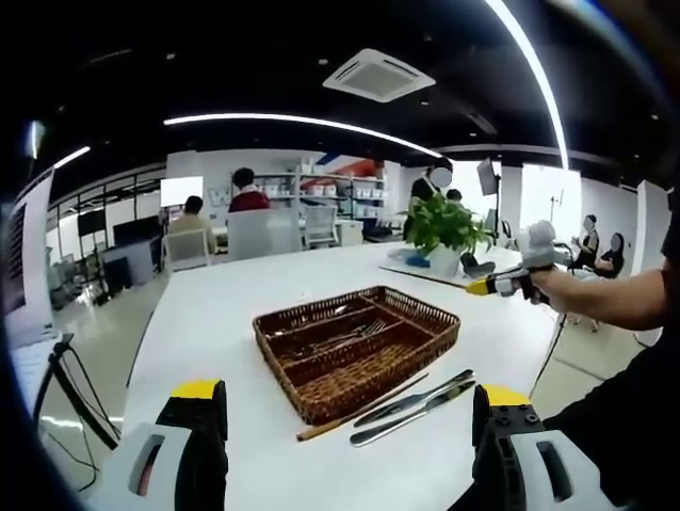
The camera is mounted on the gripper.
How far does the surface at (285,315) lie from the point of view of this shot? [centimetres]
Its depth is about 45.2 cm.
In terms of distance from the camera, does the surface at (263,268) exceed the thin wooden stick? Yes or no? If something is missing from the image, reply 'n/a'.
Yes.
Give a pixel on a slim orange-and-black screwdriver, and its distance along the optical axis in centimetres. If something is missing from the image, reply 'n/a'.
n/a
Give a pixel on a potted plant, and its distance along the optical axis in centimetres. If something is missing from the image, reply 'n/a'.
(441,229), 79.4 cm
